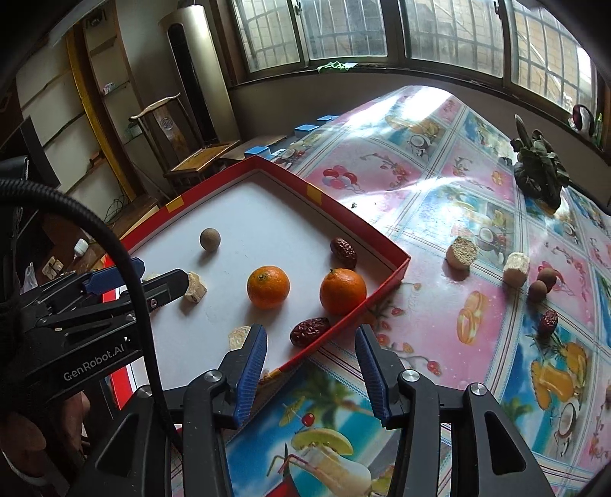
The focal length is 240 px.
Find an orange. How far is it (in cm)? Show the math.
Position in the image: (268, 285)
Edges: (268, 265), (268, 309)
Size in pixels = 309 - 265 = 44 px
Real size ≈ 3.3 cm
Depth = focal length * real size / size in pixels = 240 * 3.3 / 44 = 18.0 cm
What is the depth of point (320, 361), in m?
0.162
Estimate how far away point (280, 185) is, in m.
0.291
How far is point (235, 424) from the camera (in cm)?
6.1
